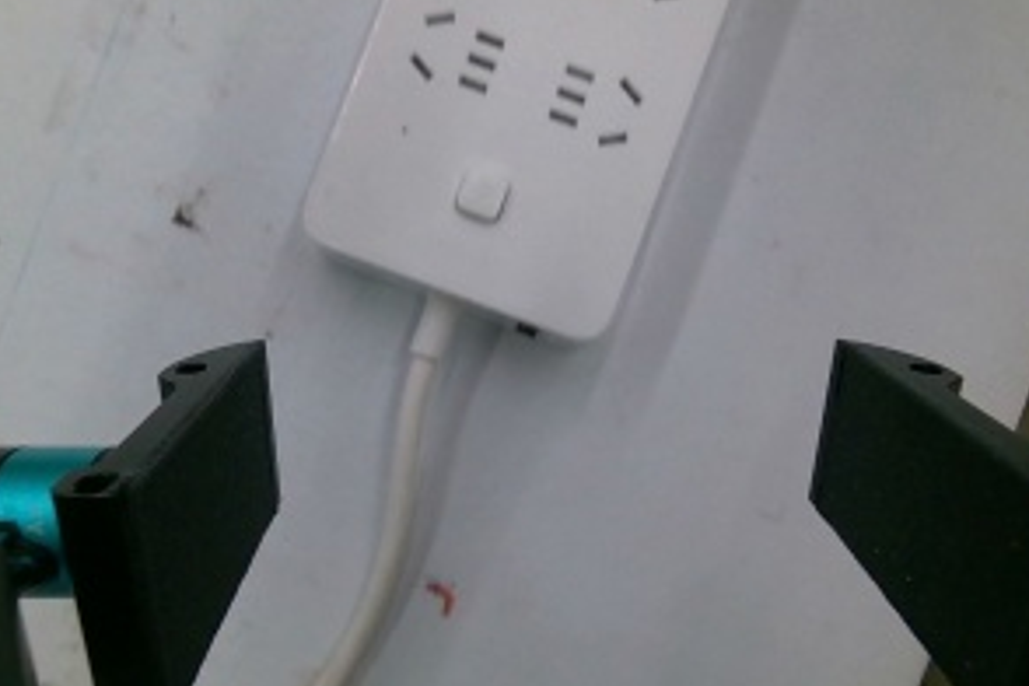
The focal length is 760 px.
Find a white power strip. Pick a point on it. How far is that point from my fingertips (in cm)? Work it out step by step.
Where the fingertips would meet: at (544, 428), depth ≈ 11.4 cm
White power strip: at (533, 61), depth ≈ 20.0 cm
Forward = object depth - fingertip depth = 20.0 - 11.4 = 8.6 cm
Right of the fingertips ≈ 0.5 cm
Down from the fingertips ≈ -9.1 cm
Distance = √(forward² + right² + down²) = √(8.6² + 0.5² + (-9.1)²) = 12.5 cm
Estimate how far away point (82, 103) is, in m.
0.226
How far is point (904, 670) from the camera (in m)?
0.229
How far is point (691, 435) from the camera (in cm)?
22.8
